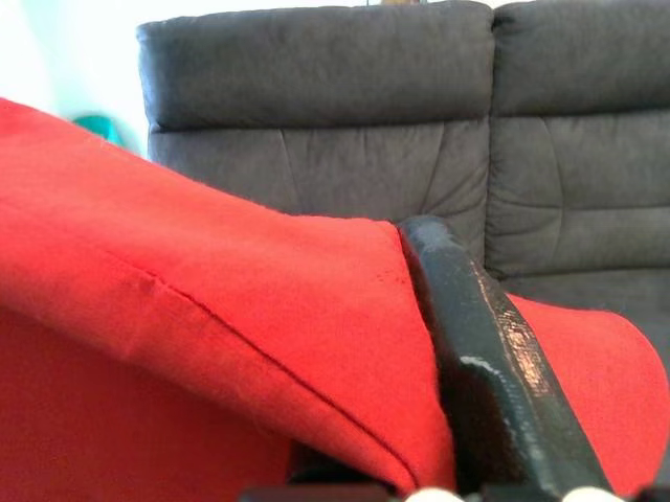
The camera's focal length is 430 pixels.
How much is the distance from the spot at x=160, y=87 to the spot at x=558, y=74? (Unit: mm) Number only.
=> 756
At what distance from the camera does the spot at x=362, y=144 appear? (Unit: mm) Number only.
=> 825
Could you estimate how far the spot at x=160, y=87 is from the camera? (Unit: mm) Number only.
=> 802
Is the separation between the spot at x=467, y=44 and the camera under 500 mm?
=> Nope.
